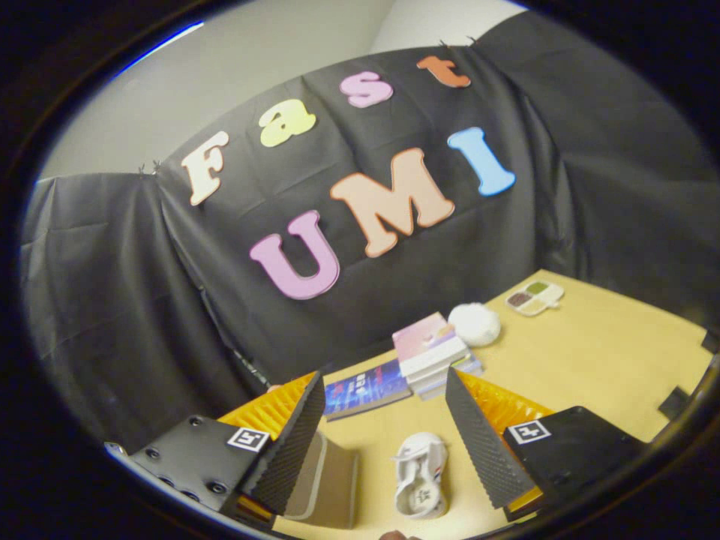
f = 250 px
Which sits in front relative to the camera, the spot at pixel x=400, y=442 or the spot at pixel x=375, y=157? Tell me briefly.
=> The spot at pixel x=400, y=442, it seems.
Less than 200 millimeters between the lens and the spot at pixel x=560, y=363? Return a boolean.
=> False
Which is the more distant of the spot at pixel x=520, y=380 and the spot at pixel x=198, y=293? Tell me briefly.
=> The spot at pixel x=198, y=293 lies farther out.
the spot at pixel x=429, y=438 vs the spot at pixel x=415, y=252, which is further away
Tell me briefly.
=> The spot at pixel x=415, y=252 is the farther one.
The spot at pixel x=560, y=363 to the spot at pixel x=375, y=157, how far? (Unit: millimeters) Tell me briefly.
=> Looks like 879 millimeters.
